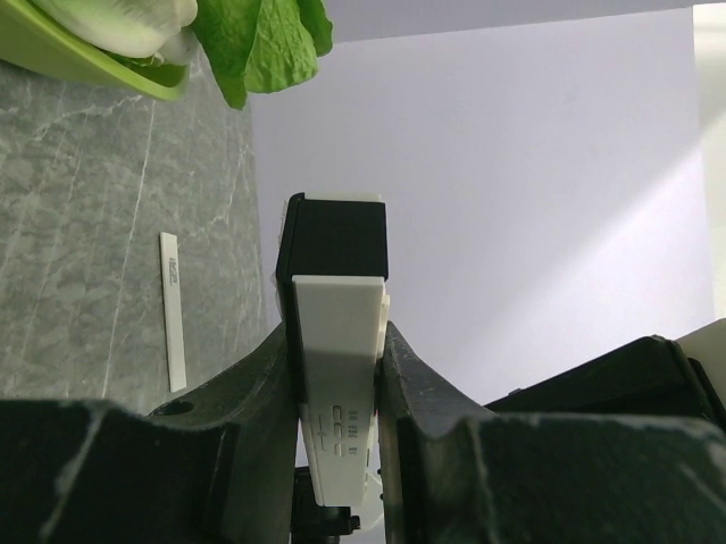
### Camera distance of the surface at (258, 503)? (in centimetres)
About 8.0 centimetres.

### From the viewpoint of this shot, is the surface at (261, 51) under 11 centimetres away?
No

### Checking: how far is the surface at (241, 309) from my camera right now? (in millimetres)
I'd say 656 millimetres.

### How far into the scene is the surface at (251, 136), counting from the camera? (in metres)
Estimated at 0.815 metres.

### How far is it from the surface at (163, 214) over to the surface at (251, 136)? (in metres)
Estimated: 0.427 metres.

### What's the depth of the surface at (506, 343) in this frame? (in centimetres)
81.0 centimetres, roughly.

